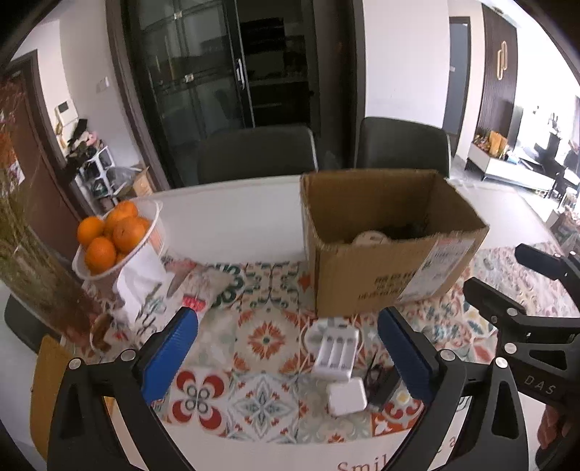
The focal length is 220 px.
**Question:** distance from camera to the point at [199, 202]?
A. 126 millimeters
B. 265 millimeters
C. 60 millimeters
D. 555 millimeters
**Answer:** D. 555 millimeters

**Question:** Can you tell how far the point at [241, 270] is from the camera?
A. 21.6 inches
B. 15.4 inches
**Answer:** B. 15.4 inches

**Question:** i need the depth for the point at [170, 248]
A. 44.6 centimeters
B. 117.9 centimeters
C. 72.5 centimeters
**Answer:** A. 44.6 centimeters

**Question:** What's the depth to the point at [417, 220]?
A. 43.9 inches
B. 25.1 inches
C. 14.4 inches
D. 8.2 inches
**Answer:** C. 14.4 inches

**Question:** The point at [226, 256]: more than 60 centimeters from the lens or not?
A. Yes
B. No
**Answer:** B. No

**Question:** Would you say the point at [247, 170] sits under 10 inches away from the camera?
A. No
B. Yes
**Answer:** A. No

